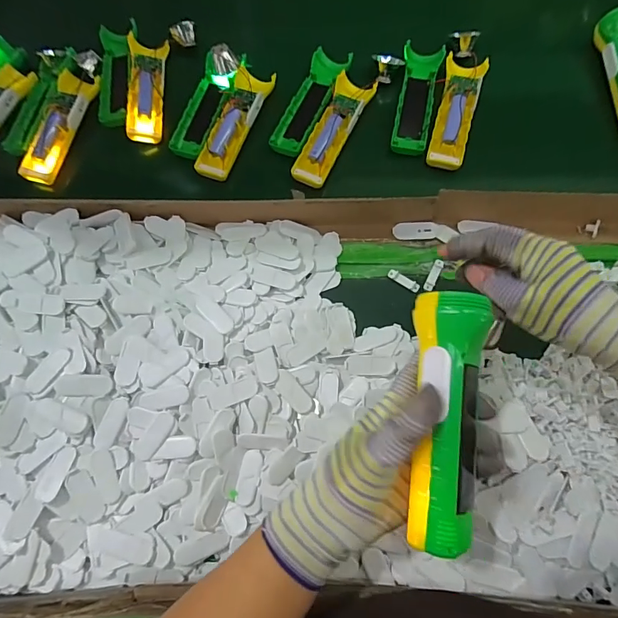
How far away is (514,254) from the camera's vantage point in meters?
0.302

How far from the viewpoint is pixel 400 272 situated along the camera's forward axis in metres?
0.463

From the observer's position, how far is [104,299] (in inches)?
16.39

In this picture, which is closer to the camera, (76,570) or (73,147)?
(76,570)

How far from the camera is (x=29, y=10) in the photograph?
585 mm

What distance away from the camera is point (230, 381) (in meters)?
0.395

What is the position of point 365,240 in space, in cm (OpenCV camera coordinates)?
(6.5, -7.9, 47.3)

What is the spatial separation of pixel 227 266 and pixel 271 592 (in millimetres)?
299

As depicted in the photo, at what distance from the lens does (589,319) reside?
10.84 inches

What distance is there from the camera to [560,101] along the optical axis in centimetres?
83.6

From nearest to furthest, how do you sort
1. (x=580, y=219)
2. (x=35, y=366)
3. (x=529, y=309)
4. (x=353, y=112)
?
(x=529, y=309), (x=35, y=366), (x=580, y=219), (x=353, y=112)

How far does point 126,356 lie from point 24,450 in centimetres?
11.8

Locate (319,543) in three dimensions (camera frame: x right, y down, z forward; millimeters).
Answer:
(7, 153, 269)

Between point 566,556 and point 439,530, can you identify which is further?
point 566,556

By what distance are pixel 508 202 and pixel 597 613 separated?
38.4cm

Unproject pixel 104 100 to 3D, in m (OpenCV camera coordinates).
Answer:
(-0.275, -0.280, 0.555)

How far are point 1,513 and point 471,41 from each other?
0.753m

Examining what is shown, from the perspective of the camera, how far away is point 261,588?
27.7 centimetres

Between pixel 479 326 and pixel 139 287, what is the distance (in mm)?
327

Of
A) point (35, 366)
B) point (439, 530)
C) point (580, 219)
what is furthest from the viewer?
point (580, 219)

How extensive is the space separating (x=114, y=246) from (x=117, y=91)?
26.1cm

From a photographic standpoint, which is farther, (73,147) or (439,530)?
(73,147)

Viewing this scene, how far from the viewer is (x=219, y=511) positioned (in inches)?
14.77
